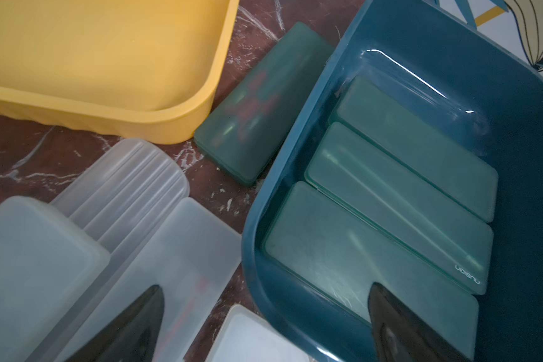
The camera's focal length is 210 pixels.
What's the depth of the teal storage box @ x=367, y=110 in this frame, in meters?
0.23 meters
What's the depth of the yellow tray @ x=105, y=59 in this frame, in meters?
0.22 meters
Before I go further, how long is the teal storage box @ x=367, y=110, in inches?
8 inches
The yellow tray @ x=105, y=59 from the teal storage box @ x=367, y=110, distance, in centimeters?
28 centimeters
